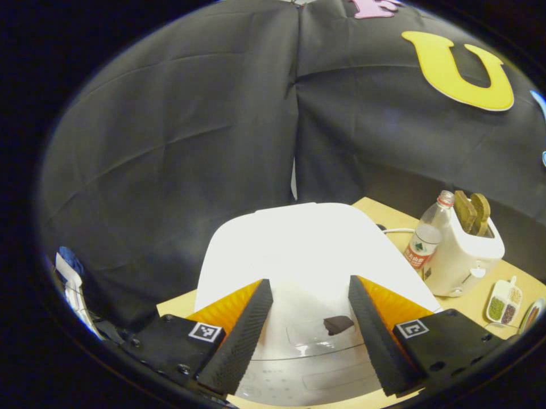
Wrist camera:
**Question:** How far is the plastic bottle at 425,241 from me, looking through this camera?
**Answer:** Depth: 28 cm.

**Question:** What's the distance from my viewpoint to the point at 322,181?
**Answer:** That's 80 cm.

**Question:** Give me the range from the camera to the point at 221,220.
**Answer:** About 72 cm from the camera.

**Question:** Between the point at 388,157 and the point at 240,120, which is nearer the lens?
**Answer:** The point at 388,157 is in front.

